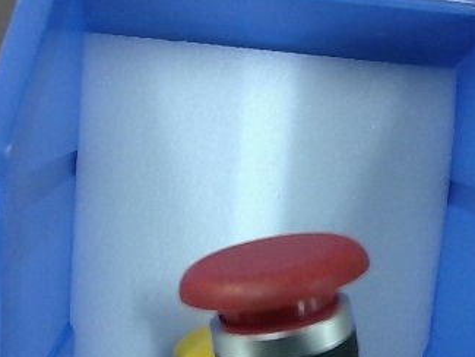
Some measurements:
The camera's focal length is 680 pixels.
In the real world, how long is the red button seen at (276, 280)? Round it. The overall length of the red button seen at (276, 280) works out to 4 cm.
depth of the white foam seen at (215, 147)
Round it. Looking through the camera, the white foam seen at (215, 147) is about 31 cm away.
